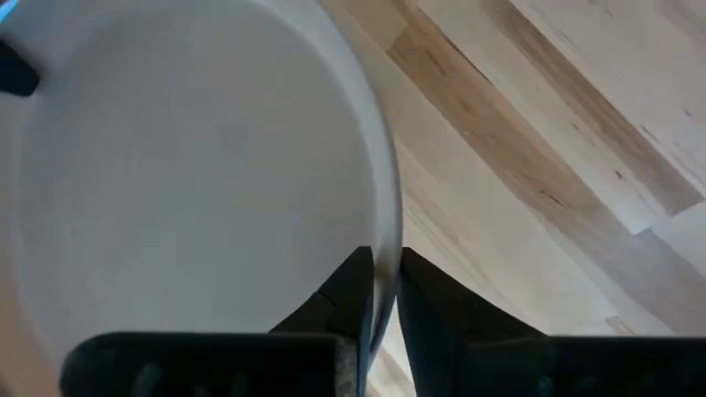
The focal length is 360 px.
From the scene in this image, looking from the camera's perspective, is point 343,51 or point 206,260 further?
point 206,260

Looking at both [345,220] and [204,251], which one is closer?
[345,220]

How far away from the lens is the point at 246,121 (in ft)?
0.42

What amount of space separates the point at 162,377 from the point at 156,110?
0.13m

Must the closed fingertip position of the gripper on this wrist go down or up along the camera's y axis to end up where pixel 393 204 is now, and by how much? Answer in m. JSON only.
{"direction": "up", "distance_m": 0.018}

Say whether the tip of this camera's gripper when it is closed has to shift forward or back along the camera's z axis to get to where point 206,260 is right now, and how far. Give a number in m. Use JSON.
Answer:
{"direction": "forward", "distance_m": 0.029}

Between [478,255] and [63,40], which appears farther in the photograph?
[478,255]

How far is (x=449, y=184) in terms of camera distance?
0.31 metres

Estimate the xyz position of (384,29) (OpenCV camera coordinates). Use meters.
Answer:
(0.025, -0.146, 0.300)

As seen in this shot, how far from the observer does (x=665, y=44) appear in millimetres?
213

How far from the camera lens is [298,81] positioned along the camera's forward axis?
11.7 cm

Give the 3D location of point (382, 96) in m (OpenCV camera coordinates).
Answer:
(0.024, -0.094, 0.319)

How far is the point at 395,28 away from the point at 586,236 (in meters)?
0.22

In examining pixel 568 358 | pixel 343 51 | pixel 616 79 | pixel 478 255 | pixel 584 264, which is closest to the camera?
pixel 568 358

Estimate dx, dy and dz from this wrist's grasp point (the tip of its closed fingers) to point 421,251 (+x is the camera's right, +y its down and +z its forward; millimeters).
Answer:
(54, 29, 237)

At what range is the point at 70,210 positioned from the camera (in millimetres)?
153

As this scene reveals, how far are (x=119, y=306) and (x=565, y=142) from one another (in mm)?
285

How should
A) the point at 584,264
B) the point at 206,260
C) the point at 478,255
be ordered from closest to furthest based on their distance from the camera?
the point at 206,260
the point at 584,264
the point at 478,255

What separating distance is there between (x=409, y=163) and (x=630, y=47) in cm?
17.2

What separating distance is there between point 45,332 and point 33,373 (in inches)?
0.69

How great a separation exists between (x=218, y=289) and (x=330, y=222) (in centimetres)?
5.6

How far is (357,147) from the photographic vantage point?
109mm

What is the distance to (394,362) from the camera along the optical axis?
0.41m

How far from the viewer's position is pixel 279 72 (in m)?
0.12

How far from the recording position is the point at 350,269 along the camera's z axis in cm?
8.7

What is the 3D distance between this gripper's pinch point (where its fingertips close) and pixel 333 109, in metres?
0.05

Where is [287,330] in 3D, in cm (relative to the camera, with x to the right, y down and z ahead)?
(-1.1, 2.1, 5.8)
